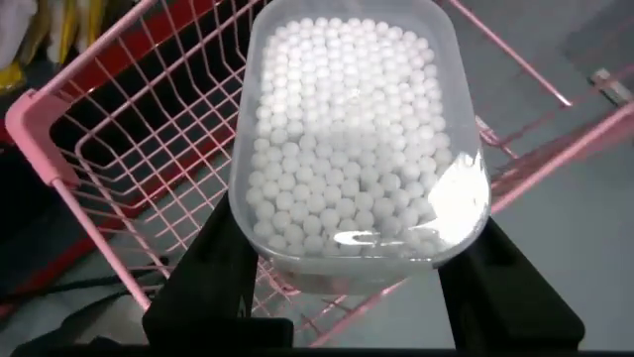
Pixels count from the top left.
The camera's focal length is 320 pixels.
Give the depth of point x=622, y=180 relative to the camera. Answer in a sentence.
The camera sees point x=622, y=180 at a depth of 985 millimeters.
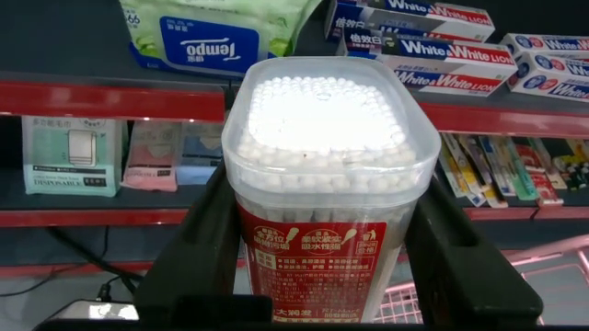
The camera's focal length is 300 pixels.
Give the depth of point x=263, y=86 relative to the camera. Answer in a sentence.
The camera sees point x=263, y=86 at a depth of 115 millimeters.
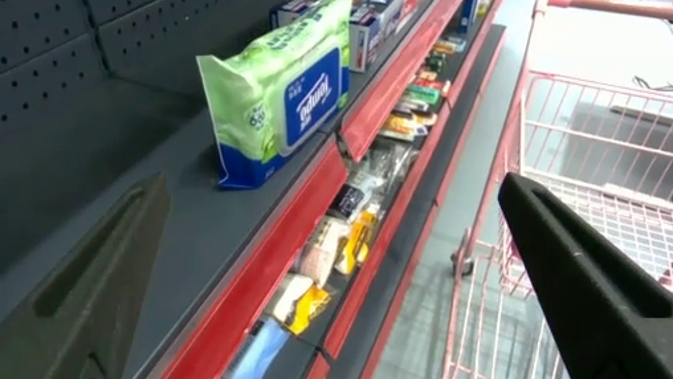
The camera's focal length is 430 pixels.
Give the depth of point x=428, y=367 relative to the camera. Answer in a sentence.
The camera sees point x=428, y=367 at a depth of 1239 millimeters.
